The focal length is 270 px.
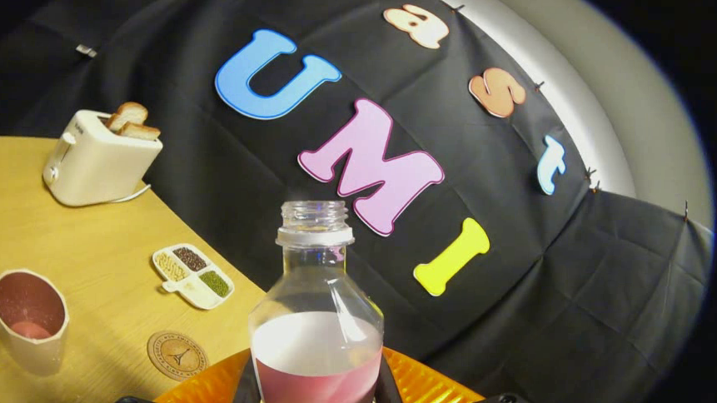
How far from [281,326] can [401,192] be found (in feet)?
2.333

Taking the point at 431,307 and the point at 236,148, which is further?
the point at 431,307

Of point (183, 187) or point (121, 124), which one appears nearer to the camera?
point (121, 124)

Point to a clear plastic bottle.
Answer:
(316,342)

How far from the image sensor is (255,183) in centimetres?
70.3

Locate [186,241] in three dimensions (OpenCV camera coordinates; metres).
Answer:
(-0.381, 0.093, 0.513)

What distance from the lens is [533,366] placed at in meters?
0.620

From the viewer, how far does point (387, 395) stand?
0.085m

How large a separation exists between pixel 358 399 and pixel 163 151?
0.842 m

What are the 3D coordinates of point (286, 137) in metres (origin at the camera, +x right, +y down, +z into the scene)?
(-0.191, -0.204, 0.710)

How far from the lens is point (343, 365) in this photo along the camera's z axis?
0.087 meters

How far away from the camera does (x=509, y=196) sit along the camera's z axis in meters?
0.863

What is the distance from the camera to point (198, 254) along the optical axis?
0.485m

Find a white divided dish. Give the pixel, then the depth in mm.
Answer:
[193, 275], 408 mm

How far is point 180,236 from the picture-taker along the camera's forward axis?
52.0 cm

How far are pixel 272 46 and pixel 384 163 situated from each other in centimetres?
54.2

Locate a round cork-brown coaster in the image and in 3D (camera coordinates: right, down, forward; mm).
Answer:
(178, 355), at (-223, 216, 234)

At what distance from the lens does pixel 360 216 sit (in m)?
0.762

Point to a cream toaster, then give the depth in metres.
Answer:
(96, 163), 0.296 metres

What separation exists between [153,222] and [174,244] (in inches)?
3.58

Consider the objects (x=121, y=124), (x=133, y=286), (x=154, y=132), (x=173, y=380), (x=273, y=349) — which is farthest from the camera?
(x=154, y=132)

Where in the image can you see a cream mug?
(27, 320)
